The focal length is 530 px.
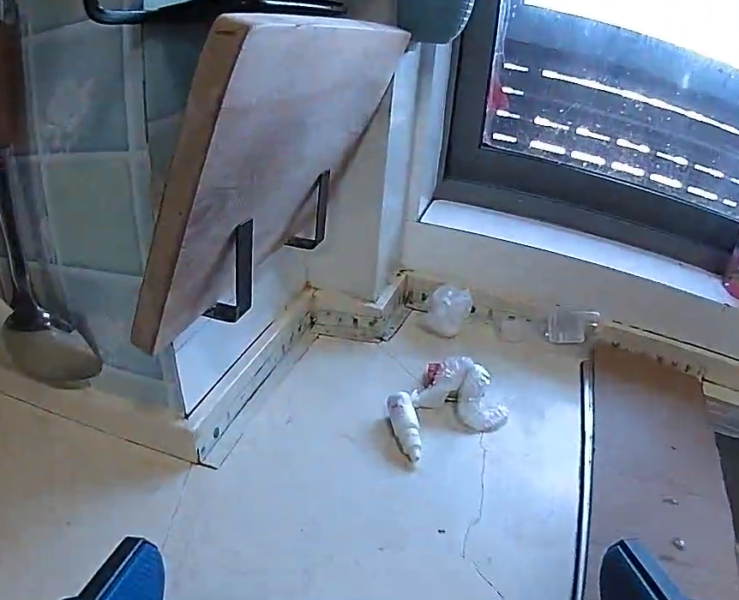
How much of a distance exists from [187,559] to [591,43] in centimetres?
78.7

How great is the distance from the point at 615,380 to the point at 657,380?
0.067 metres

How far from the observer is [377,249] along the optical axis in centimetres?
59.8

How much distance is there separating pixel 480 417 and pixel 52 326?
41.0 cm

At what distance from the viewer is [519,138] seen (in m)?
0.749

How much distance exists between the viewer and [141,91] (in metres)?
0.300

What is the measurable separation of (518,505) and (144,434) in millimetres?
341

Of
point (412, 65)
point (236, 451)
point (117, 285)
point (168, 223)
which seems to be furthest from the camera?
point (412, 65)

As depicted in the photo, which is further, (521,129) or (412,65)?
(521,129)

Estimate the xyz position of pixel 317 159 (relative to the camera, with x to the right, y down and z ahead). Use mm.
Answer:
(-43, -120, 438)

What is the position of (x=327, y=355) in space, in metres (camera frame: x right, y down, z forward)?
(-0.048, 0.062, 0.594)

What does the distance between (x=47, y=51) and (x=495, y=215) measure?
0.585 m

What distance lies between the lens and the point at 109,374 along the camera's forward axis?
43.5 cm

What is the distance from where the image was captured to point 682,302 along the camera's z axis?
1.971ft

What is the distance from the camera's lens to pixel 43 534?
1.144 ft

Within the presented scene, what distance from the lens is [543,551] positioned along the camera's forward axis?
37.7cm

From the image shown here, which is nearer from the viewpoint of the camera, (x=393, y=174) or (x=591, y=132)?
(x=393, y=174)

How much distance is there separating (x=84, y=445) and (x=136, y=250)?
21.7 centimetres

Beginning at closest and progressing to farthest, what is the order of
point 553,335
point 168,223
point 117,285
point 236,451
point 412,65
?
1. point 168,223
2. point 117,285
3. point 236,451
4. point 412,65
5. point 553,335

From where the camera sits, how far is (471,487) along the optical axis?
0.436 meters

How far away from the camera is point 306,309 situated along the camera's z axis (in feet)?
2.051

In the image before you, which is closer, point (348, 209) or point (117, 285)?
point (117, 285)

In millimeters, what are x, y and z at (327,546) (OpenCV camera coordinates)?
(-33, 187, 373)
